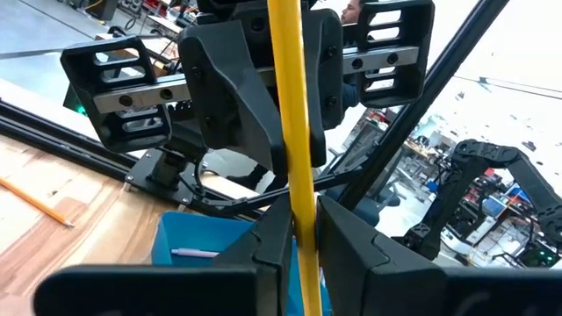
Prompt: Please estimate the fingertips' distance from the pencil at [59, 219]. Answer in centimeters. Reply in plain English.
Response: approx 44.5 cm

